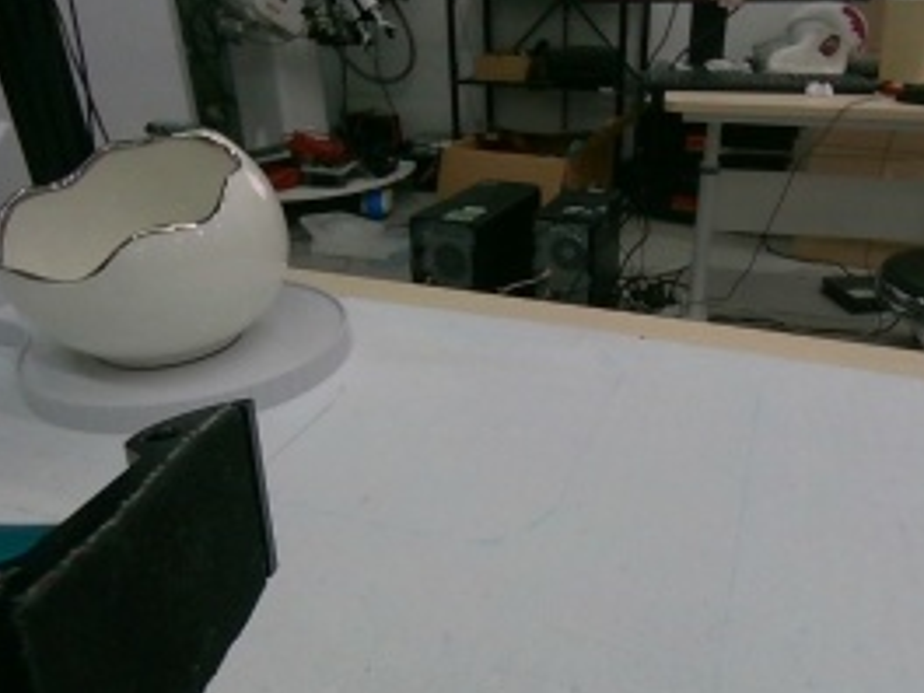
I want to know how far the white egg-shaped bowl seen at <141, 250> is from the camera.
Looks like 32.6 cm.
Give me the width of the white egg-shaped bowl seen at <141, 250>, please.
12.5 cm, roughly.
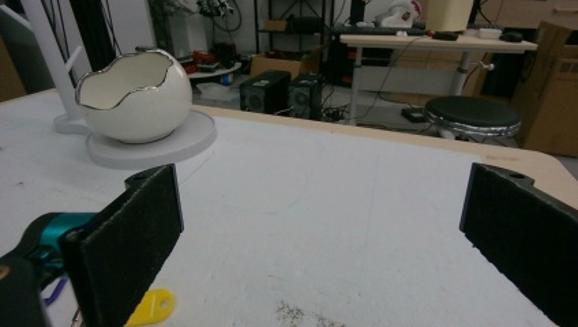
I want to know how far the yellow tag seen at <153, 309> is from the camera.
Looks like 19.2 cm.
